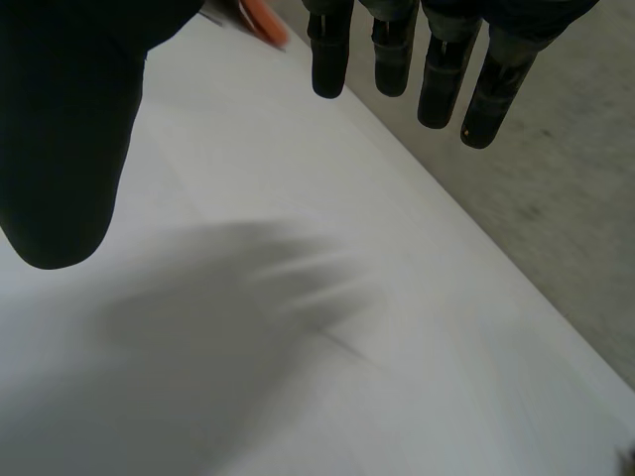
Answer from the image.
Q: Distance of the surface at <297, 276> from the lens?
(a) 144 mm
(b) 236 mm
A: b
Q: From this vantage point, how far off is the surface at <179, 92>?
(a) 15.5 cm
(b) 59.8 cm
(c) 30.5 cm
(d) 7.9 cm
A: c
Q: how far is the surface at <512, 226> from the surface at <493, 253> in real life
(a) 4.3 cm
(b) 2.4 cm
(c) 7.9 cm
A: c
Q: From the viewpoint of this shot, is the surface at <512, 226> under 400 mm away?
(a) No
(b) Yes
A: a
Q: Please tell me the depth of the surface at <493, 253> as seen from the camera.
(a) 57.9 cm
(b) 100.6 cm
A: a
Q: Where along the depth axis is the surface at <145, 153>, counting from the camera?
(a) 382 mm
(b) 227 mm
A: b
